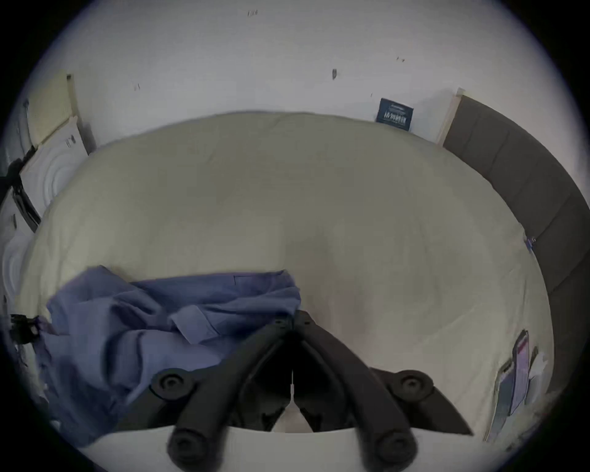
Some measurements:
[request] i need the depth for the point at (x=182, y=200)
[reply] 22.5 centimeters.
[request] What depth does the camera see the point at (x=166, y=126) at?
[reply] 60.0 centimeters.
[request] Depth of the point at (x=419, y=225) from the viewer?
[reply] 20.3 centimeters.
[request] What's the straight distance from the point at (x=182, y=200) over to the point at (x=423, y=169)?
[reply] 47.2 centimeters.
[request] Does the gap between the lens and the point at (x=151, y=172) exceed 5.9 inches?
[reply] Yes.
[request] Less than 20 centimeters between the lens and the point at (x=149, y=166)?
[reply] No.
